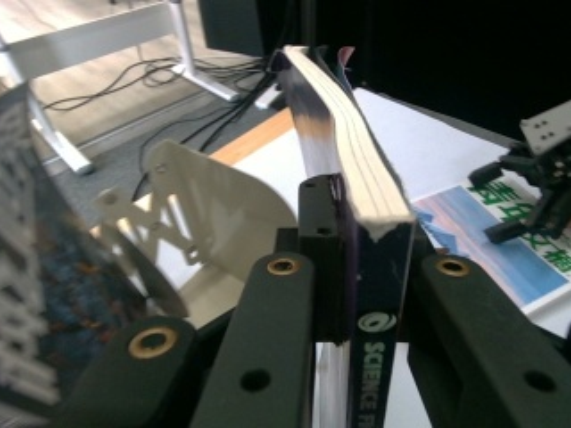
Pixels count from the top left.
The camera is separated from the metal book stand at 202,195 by 35.2 centimetres.
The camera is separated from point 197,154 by 31.4 centimetres.
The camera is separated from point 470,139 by 58.9 centimetres.
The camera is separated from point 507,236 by 40.1 centimetres.
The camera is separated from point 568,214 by 37.0 centimetres.
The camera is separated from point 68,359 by 18.0 centimetres.
